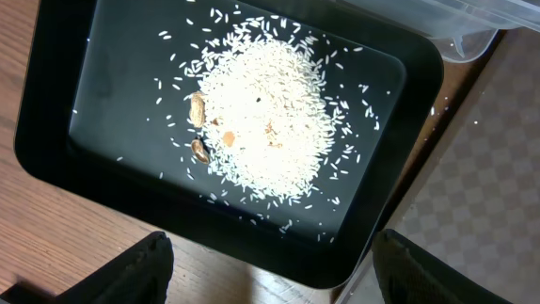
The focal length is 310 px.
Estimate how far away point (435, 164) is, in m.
0.236
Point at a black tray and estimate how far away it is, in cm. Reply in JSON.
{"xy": [70, 148], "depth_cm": 26.8}
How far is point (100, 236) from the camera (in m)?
0.285
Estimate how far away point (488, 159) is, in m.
0.231
